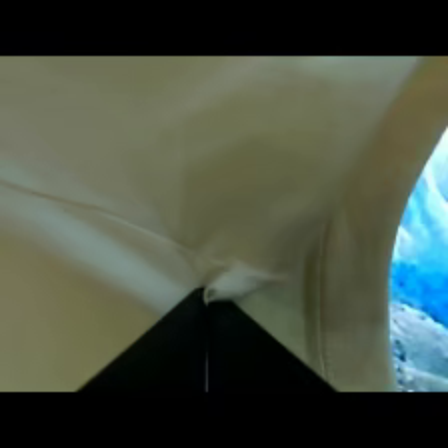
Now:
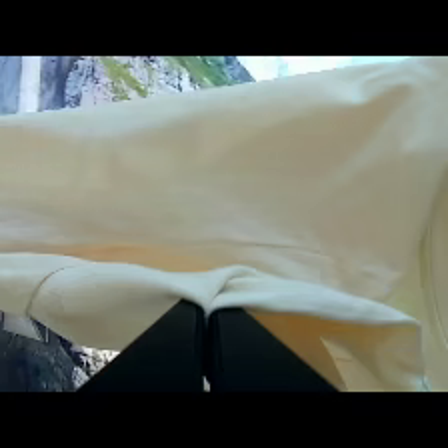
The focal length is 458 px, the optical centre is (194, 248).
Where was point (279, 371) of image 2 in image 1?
on the gripper
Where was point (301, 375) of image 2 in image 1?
on the gripper
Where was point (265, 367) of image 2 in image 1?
on the gripper
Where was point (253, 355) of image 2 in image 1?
on the gripper
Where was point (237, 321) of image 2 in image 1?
on the gripper
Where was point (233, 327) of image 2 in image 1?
on the gripper
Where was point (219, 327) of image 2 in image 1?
on the gripper
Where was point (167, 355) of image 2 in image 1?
on the gripper
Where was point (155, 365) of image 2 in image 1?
on the gripper
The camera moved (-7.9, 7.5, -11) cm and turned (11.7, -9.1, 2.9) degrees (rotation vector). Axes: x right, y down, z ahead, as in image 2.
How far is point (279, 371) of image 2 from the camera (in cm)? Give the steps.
In image 1: it moves with the camera, so can't triangulate
Estimated depth ≈ 10.6 cm
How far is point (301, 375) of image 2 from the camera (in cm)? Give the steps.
In image 1: it moves with the camera, so can't triangulate
Estimated depth ≈ 10.4 cm
